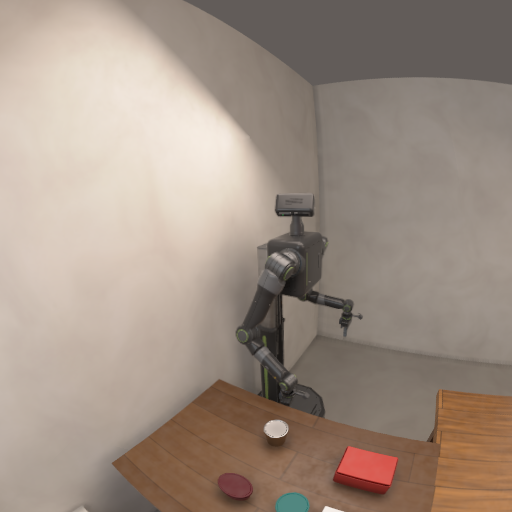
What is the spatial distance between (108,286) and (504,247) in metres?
2.845

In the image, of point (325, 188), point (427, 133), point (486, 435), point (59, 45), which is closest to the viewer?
point (59, 45)

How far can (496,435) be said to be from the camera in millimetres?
591

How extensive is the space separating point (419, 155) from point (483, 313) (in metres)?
1.612

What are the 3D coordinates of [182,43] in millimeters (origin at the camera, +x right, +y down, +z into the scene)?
(-340, -984, 916)

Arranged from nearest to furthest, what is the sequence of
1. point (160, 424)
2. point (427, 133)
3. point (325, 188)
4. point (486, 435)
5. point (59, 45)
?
point (59, 45) → point (486, 435) → point (160, 424) → point (427, 133) → point (325, 188)

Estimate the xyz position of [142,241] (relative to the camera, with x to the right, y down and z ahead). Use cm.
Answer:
(-43.2, -5.5, 94.4)

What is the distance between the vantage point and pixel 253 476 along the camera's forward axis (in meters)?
0.709

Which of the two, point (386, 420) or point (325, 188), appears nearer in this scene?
point (386, 420)

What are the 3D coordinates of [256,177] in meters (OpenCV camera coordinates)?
(0.003, -0.475, 1.555)

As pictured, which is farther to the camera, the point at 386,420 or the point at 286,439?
the point at 386,420

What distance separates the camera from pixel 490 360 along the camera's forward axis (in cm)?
182.7

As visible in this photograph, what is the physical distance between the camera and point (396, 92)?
182.1 cm

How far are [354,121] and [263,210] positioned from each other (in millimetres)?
1368

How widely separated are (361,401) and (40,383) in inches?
84.93

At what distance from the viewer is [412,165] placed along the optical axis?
1.951 m

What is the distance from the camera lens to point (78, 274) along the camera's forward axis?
73.1 centimetres

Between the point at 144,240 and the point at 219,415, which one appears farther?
the point at 219,415

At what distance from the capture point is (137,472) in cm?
68.6

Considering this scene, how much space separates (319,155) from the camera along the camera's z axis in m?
2.399

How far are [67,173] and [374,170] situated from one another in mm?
2300

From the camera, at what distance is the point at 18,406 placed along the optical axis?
1.671 ft

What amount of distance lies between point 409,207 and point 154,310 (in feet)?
7.127
